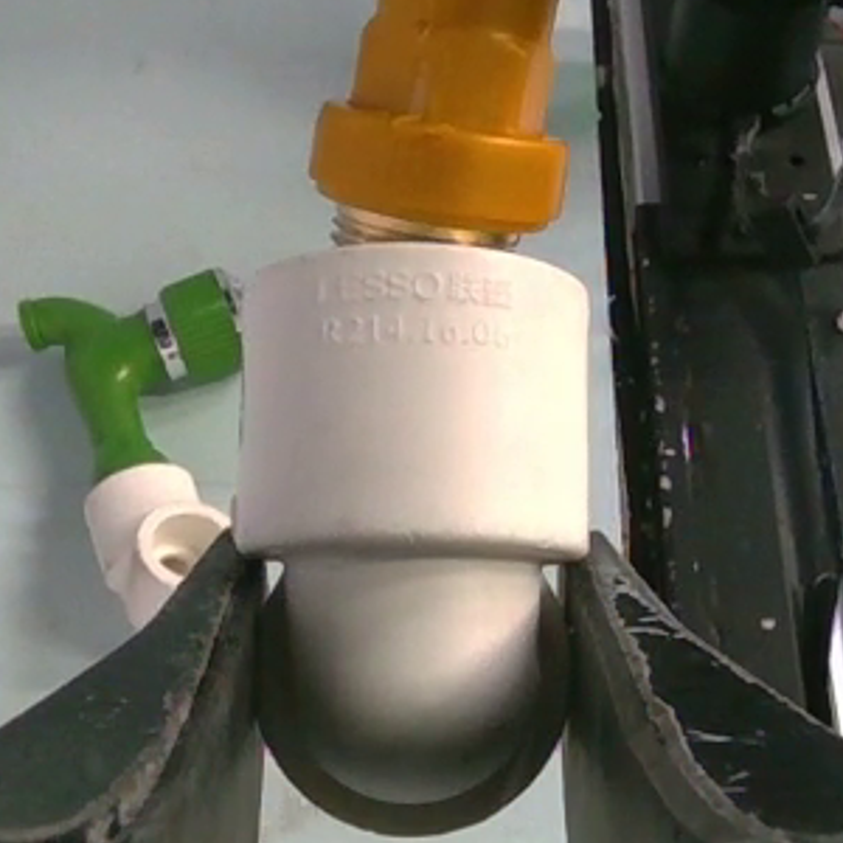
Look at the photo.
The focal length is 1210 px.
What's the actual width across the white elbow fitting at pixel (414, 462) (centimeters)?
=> 3.5 centimetres
